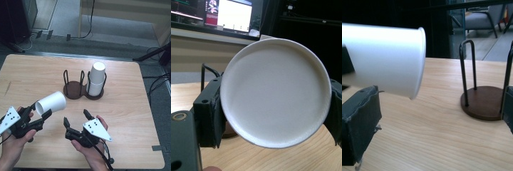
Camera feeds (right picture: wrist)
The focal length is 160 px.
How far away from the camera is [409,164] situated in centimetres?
22.8

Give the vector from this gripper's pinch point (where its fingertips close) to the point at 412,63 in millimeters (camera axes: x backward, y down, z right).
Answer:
(-24, -26, -22)

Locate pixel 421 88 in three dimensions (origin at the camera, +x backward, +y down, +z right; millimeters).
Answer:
(-419, 9, -16)

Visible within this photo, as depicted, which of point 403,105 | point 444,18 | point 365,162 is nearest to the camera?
point 365,162

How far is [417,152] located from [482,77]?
27.3cm

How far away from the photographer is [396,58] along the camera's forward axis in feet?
0.447

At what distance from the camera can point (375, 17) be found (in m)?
1.315

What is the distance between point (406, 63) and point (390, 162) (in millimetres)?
172

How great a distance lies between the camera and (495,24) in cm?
306.3

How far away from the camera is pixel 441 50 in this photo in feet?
5.000

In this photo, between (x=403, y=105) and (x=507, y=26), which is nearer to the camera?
(x=403, y=105)

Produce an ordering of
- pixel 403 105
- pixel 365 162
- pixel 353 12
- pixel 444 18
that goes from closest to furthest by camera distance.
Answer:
pixel 365 162 < pixel 403 105 < pixel 353 12 < pixel 444 18

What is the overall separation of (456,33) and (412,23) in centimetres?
51.9

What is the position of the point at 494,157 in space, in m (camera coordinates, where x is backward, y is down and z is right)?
(-0.218, 0.102, 0.094)

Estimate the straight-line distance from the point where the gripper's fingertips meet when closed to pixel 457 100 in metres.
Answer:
0.244

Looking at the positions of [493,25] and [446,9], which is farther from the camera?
[493,25]

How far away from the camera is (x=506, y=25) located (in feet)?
10.852

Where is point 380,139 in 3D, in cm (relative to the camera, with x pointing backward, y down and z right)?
(-28.1, 9.8, -8.6)

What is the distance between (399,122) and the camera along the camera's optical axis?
31.3 cm

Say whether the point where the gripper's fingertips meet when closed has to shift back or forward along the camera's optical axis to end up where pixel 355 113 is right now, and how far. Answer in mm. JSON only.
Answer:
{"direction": "back", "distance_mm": 48}

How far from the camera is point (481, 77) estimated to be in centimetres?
42.2

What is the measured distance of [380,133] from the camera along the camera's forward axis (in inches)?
11.52

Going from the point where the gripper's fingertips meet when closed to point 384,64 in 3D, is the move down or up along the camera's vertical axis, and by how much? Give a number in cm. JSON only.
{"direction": "up", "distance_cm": 2.5}

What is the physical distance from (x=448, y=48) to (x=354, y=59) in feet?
4.761

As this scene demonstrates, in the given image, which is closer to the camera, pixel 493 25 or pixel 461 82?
pixel 461 82

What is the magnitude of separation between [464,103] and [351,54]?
232 mm
